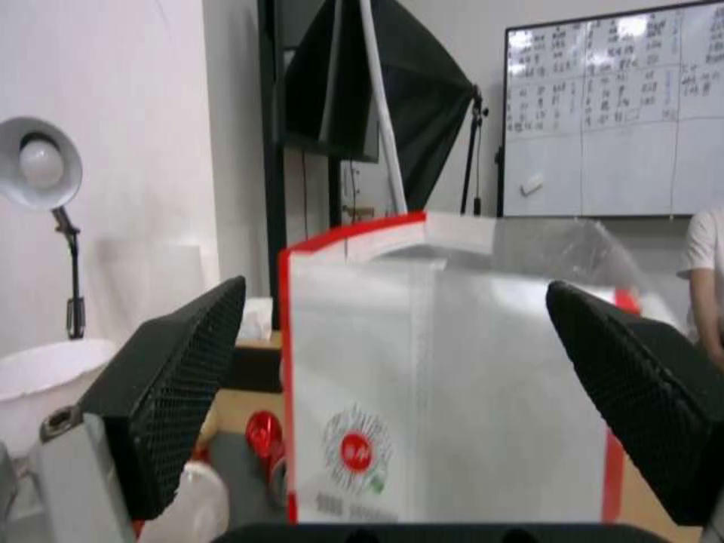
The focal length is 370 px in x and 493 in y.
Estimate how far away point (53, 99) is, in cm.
91.0
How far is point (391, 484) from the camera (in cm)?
21.7
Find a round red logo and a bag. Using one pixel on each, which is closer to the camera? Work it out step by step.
Round red logo: at (354, 452), depth: about 22.2 cm
Bag: at (452, 408), depth: about 20.1 cm
Comparison: 20.1 < 22.2
Answer: bag
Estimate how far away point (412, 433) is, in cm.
20.8
